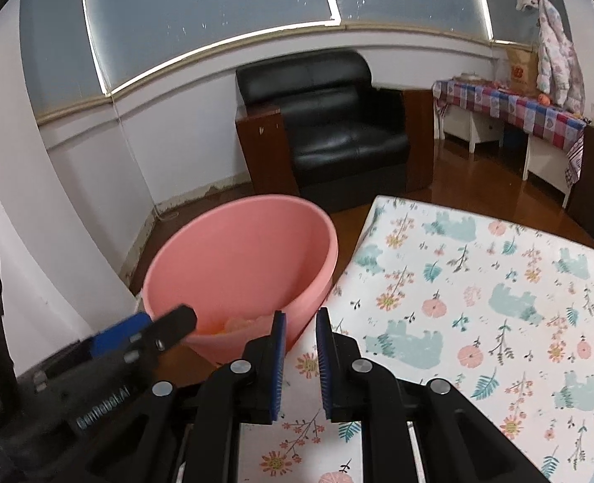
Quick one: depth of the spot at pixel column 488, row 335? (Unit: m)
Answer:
Roughly 0.164 meters from the viewpoint.
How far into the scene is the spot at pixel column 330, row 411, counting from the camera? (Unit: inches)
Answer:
The depth is 2.5 inches.
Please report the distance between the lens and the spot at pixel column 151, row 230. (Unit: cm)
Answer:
Roughly 155.3 centimeters.
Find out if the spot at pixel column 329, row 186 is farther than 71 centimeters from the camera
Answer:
Yes
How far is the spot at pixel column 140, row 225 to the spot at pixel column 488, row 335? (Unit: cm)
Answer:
About 174.9 centimeters apart.
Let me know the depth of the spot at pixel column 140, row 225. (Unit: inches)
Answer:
Depth: 56.9 inches.
